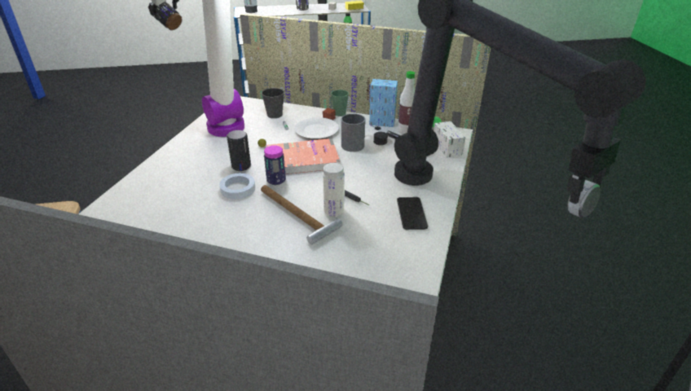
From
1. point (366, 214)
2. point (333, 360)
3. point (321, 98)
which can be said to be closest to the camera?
point (333, 360)

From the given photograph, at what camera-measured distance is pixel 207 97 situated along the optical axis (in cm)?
172.2

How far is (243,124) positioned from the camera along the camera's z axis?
1808 mm

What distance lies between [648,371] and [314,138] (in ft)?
4.956

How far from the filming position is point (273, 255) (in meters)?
1.261

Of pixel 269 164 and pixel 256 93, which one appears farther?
pixel 256 93

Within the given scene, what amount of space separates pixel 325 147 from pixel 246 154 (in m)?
0.274

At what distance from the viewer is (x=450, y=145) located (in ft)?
5.380

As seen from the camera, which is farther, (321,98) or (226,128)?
(321,98)

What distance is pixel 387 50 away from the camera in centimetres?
198.0

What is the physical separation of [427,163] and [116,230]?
1013 millimetres

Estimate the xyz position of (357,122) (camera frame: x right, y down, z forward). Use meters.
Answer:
(0.042, -0.261, 1.715)

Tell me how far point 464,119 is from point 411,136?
2.239ft

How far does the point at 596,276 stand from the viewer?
218.3cm

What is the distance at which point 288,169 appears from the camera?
5.151 ft

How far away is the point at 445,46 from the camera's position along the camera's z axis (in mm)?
1263

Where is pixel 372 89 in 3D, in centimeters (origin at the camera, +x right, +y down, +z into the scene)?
(10.1, -39.3, 177.4)

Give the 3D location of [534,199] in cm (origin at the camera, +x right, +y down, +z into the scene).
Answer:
(104.6, 2.5, 266.1)

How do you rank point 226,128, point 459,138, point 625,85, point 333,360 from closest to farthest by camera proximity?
point 333,360 < point 625,85 < point 459,138 < point 226,128

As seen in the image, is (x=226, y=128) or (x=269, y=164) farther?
(x=226, y=128)

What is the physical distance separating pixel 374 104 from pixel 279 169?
51.7 centimetres

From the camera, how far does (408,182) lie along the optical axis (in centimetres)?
151.8

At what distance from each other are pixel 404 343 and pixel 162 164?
1.177 m
